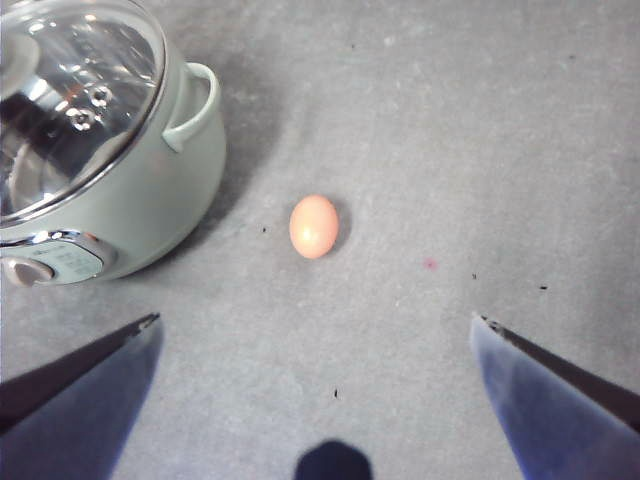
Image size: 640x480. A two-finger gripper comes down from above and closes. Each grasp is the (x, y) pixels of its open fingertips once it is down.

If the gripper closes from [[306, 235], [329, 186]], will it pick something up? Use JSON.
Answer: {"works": false, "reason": "finger_hits_object"}

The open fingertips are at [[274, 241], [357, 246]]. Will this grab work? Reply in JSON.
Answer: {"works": true}

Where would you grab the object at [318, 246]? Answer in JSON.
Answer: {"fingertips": [[284, 230], [351, 235]]}

